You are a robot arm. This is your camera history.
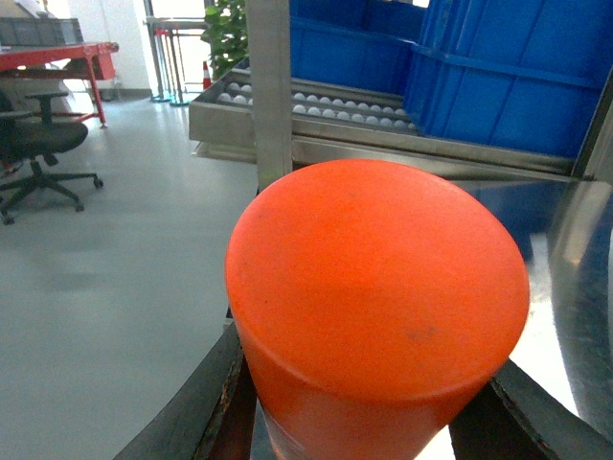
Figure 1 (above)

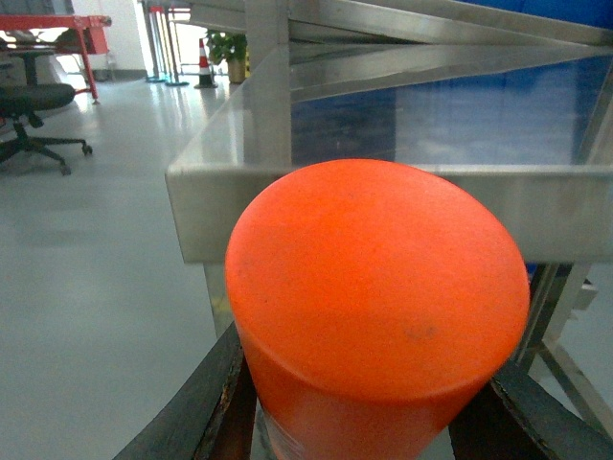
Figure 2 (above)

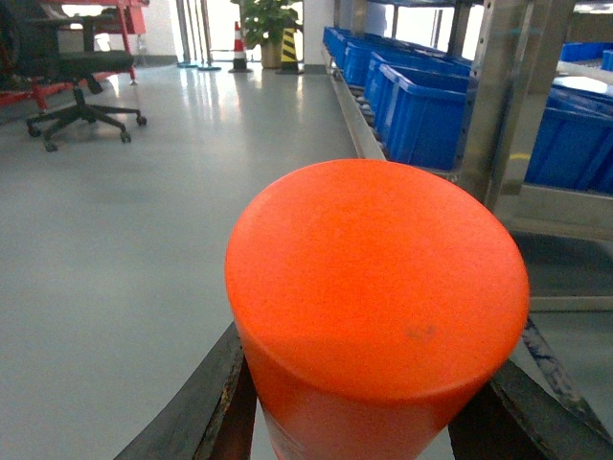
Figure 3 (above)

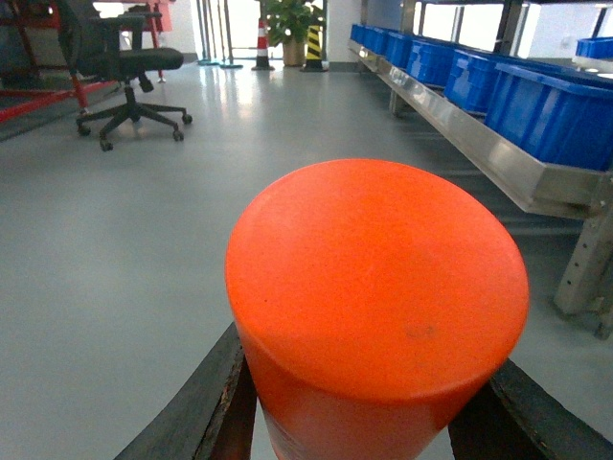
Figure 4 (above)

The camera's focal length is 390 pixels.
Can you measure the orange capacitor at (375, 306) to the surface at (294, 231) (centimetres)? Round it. ~2 centimeters
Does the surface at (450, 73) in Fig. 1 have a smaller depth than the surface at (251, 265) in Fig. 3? no
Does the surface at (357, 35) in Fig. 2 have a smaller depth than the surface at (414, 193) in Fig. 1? no
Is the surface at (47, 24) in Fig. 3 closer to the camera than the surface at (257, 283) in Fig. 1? no
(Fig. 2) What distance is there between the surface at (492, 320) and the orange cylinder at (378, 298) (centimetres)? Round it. ~2 centimeters
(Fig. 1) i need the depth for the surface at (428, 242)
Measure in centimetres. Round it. ~6 centimeters
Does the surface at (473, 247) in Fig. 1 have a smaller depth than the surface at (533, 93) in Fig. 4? yes
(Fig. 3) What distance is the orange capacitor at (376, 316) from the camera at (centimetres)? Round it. ~6 centimeters
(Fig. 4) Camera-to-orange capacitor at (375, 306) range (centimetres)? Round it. ~6 centimeters
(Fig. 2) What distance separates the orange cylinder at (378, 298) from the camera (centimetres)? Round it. ~6 centimeters
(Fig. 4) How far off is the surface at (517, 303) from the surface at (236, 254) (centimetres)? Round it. ~5 centimeters
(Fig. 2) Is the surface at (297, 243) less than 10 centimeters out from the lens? yes
